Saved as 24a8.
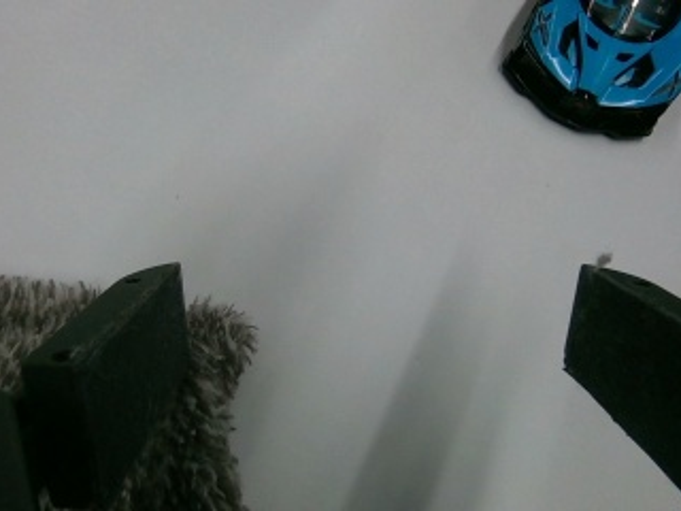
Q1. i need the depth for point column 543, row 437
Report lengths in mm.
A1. Around 138 millimeters.

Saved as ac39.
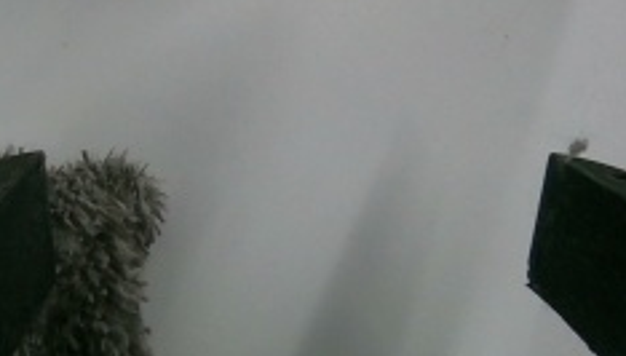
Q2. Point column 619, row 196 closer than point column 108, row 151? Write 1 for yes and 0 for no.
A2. 1

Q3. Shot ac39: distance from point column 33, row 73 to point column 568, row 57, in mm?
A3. Around 164 millimeters.

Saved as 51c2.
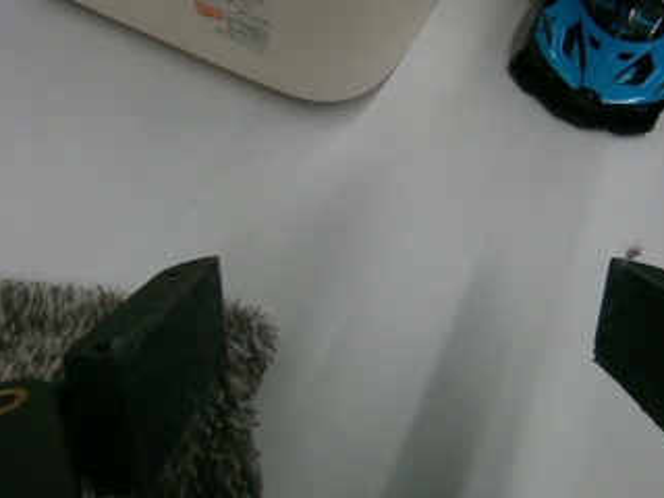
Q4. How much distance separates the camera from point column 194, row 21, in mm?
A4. Around 157 millimeters.

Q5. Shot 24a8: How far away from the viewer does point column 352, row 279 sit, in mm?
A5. Around 151 millimeters.

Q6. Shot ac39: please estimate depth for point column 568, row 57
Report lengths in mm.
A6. Around 194 millimeters.

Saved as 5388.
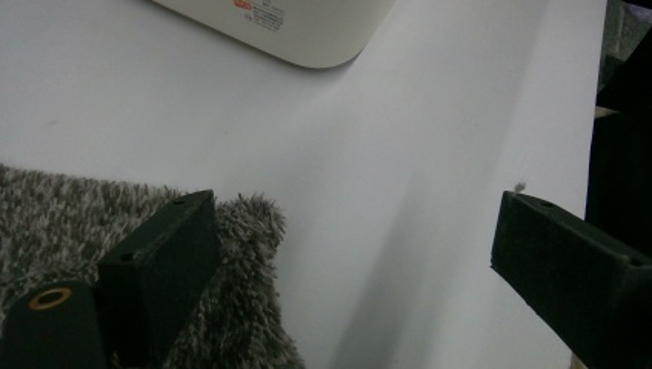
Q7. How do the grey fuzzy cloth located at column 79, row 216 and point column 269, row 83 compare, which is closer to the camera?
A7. The grey fuzzy cloth located at column 79, row 216.

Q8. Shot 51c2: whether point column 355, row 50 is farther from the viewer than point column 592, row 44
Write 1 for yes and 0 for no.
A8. 0

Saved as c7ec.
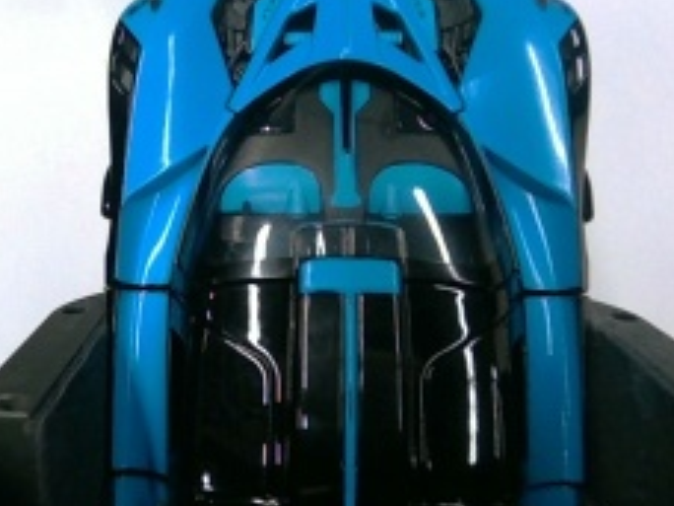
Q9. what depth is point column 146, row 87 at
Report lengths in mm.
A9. Around 82 millimeters.

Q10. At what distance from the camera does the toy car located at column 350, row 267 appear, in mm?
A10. Around 79 millimeters.

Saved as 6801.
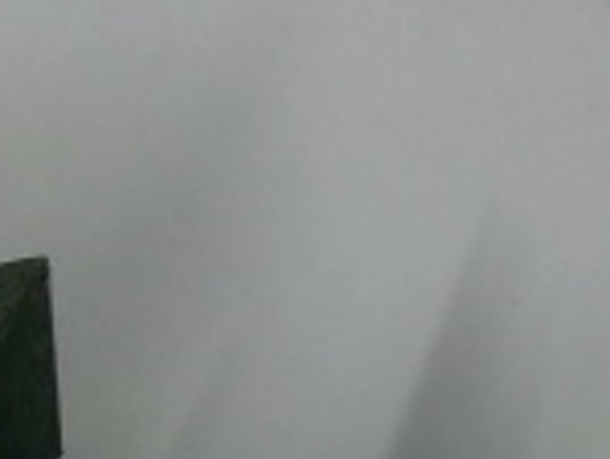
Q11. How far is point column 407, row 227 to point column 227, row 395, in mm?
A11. Around 43 millimeters.

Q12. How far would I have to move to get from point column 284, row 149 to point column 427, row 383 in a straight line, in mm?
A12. Around 47 millimeters.

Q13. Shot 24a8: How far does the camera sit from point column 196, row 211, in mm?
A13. Around 153 millimeters.

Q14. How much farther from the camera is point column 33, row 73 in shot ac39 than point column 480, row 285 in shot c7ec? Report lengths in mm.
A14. 69 millimeters.

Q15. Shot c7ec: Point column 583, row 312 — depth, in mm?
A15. Around 84 millimeters.

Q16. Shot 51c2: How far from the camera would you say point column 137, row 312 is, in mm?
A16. Around 74 millimeters.

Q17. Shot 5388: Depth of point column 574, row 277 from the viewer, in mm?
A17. Around 73 millimeters.

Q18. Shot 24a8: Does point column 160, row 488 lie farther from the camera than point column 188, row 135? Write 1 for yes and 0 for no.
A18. 0

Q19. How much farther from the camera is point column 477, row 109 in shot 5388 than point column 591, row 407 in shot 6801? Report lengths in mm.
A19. 47 millimeters.

